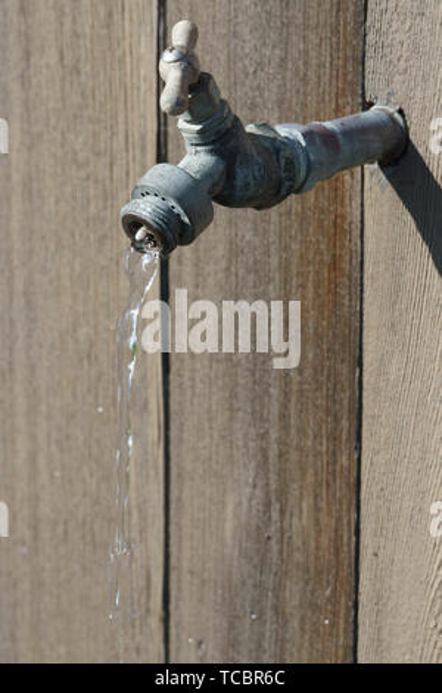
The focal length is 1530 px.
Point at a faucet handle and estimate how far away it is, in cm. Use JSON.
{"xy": [179, 68], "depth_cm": 73.6}
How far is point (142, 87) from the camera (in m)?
1.003
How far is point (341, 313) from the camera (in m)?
0.931
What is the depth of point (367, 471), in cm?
93.6
